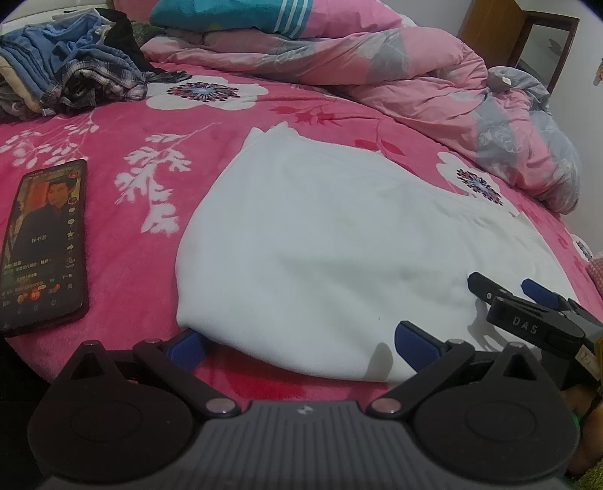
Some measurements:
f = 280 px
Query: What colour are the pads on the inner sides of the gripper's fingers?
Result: Dark blue
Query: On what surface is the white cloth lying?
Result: The white cloth is lying on a bed with a pink floral cover.
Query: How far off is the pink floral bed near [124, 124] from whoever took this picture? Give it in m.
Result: 0.270m
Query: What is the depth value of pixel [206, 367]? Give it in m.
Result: 0.135m
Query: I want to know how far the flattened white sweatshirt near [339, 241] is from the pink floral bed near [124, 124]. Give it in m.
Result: 0.303m
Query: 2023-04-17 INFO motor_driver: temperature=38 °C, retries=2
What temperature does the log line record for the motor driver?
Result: The log line records a motor driver temperature of 38 °C.
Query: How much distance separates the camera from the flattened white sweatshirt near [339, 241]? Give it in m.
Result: 0.192m
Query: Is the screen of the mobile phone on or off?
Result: It is on
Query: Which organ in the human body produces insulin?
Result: The pancreas
